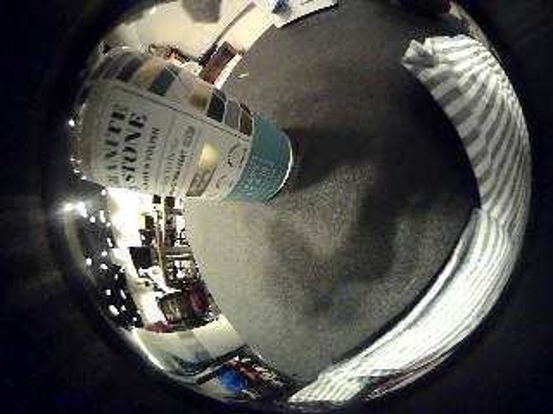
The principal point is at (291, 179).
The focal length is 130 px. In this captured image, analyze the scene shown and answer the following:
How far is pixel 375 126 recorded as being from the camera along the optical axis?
0.245 feet

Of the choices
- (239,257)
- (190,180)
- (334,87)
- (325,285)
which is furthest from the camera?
(239,257)

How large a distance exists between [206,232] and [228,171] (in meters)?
0.182

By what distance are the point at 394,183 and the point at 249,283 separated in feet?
0.517

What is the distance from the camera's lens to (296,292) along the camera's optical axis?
0.260 feet

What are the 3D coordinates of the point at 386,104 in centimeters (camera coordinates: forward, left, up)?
(7.2, -6.4, 4.9)

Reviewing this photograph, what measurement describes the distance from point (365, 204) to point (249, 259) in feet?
0.387

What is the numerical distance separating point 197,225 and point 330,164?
0.257 m

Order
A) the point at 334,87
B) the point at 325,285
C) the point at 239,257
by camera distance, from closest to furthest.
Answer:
1. the point at 325,285
2. the point at 334,87
3. the point at 239,257

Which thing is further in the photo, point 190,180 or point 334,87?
point 334,87

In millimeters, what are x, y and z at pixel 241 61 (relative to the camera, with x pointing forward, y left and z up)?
(289, 159, 335)

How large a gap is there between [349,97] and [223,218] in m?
0.188

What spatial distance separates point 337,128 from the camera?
0.090 metres

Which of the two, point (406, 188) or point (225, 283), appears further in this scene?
point (225, 283)

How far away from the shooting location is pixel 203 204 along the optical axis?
0.643 feet

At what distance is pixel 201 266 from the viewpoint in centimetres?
17.4

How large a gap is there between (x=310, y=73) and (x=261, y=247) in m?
0.182

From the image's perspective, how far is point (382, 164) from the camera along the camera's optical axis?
0.226ft

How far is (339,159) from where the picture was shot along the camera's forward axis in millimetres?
85

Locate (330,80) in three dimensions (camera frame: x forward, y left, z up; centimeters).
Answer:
(10.2, -3.3, 8.7)

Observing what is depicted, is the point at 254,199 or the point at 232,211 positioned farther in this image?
the point at 232,211

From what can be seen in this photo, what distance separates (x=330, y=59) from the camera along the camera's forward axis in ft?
0.350

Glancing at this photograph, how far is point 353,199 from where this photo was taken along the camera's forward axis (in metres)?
0.076
